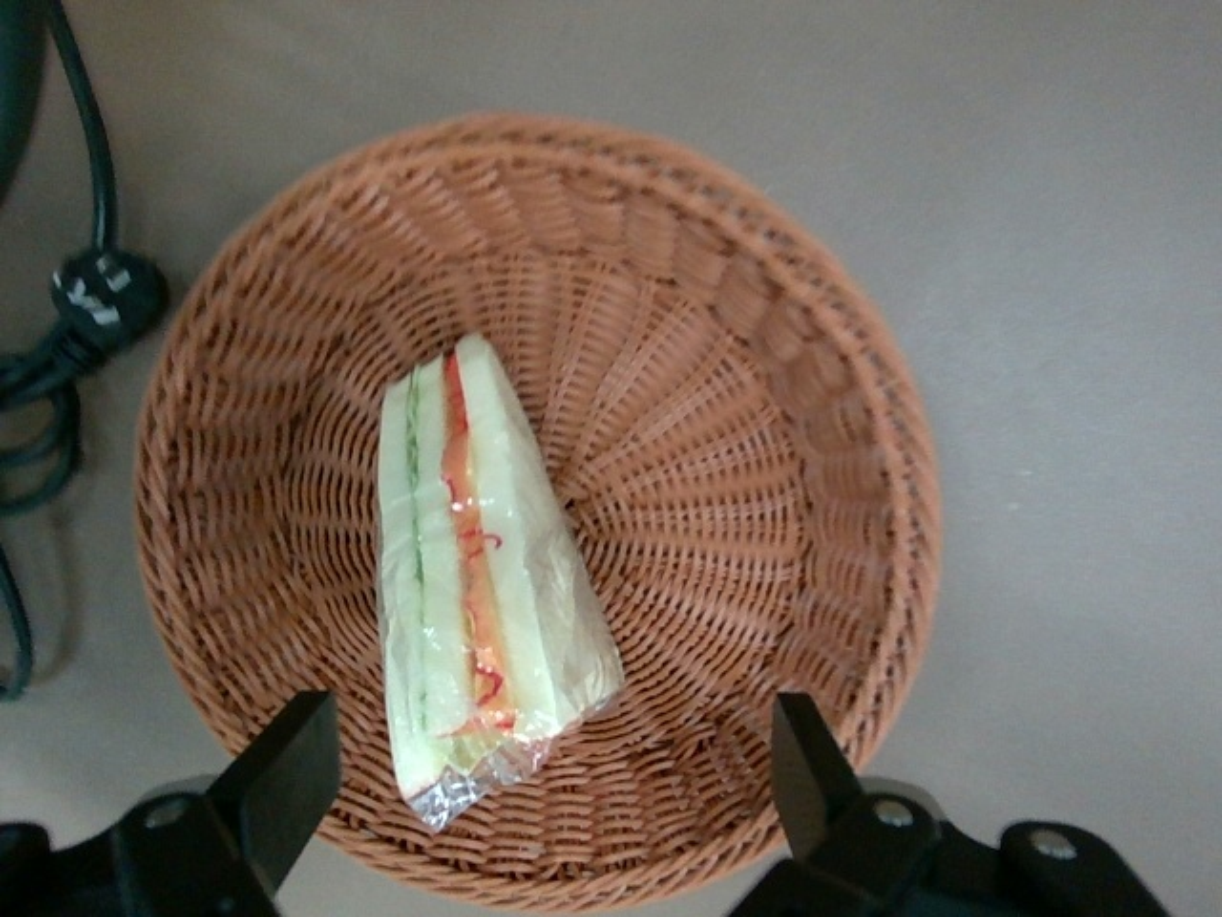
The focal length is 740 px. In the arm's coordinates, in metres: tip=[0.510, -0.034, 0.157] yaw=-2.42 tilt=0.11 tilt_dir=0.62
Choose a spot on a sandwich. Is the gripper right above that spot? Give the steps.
Sandwich: pixel (478, 572)
Where the gripper would land: (620, 544)
Error right in the picture ≈ -0.033 m
Error up in the picture ≈ 0.014 m (measured parallel to the ground, though from here the point appears below the landing spot)
Picture right, in the arm's axes = (cos(yaw), sin(yaw)) = (cos(-2.42), sin(-2.42)) = (-0.751, -0.661)
Picture up, in the arm's axes = (-sin(yaw), cos(yaw)) = (0.661, -0.751)
Move = error right × picture right + error up × picture up = -0.033 × (-0.751, -0.661) + 0.014 × (0.661, -0.751) = (0.034, 0.011) m
Target = tip + move = (0.510, -0.034) + (0.034, 0.011) = (0.544, -0.023) m
Distance to move = √(0.034² + 0.011²) = 0.036 m
Lined up (within 0.02 m)? 0.036 ≥ 0.02, so no
